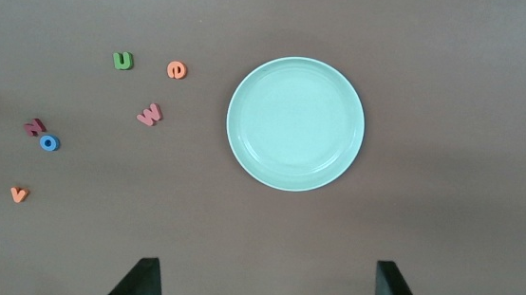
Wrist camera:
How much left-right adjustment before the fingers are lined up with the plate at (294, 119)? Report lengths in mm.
right 13 mm
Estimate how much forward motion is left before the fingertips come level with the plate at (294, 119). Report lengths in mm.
395 mm
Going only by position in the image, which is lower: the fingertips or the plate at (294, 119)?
the fingertips
